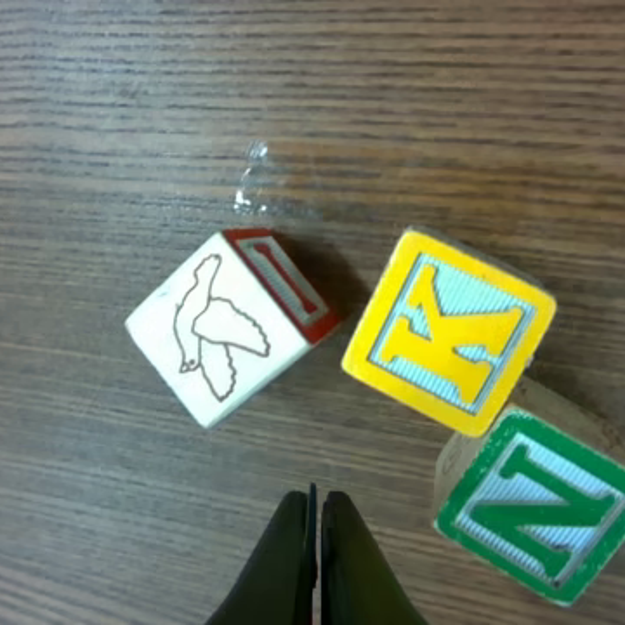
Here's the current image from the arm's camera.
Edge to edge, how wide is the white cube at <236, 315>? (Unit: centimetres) 3.8 centimetres or so.
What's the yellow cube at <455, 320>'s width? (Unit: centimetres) It measures about 2.9 centimetres.
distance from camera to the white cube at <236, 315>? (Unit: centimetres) Looks like 11.1 centimetres.
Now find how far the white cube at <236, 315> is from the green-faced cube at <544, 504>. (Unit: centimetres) Just about 6.7 centimetres.
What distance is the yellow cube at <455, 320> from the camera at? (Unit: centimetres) Roughly 10.0 centimetres from the viewpoint.
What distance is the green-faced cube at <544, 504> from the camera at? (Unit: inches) Estimated at 4.0 inches.
